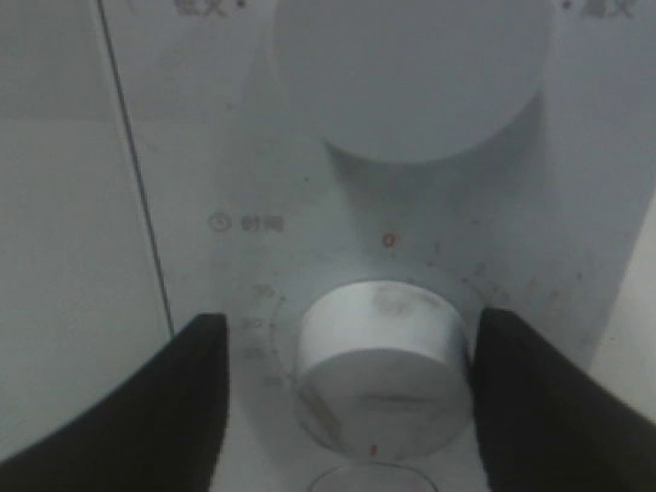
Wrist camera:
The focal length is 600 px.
1. how should u move the fingers to reach the white round plastic dial at x=410, y=51 (side, height, depth)
(in metres) Answer in JSON. Use signs: + is right and up and forward.
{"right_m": 0.007, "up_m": 0.062, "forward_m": -0.021}
2. vertical gripper-frame offset to the round button at x=361, y=487? (in metres) Answer in JSON. Use signs: + is up.
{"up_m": -0.061}
3. Give the lateral move that would center the gripper on the round button at x=361, y=487. (in metres) Answer in JSON. Positive means right.
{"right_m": 0.004}
